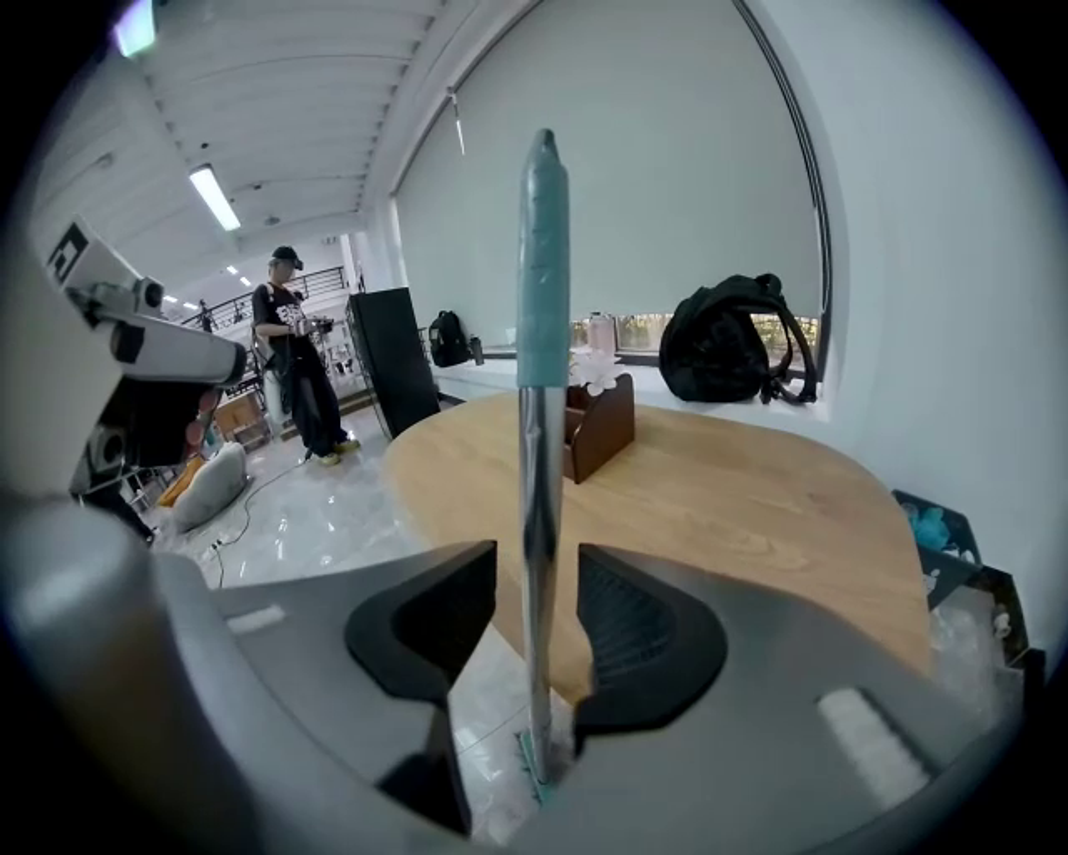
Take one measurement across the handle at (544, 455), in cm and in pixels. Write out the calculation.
Actual span ≈ 1.4 cm
Edges: (519, 455), (561, 456)
Span in pixels = √((561 - 519)² + (456 - 455)²) = 42 px
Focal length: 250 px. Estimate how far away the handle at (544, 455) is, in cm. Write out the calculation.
Depth = focal length · actual span / span in pixels = 250 · 1.4 / 42 = 8.3 cm
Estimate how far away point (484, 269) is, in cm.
157.4
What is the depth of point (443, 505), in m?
0.350
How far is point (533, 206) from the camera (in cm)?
6.5
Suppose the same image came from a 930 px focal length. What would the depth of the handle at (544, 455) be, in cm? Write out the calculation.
Depth = focal length · actual span / span in pixels = 930 · 1.4 / 42 = 31.0 cm
